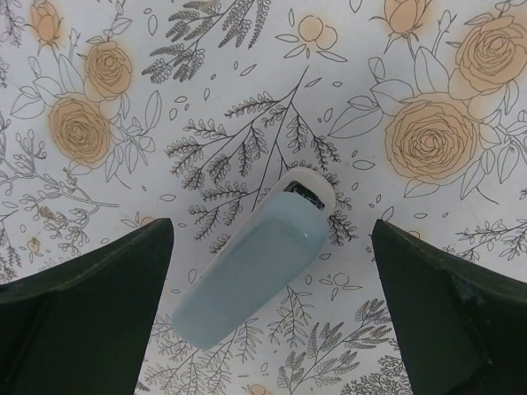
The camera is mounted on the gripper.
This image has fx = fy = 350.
How far across, left or right, is the light blue stapler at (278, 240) from the jaws? -> 0.2 centimeters to the right
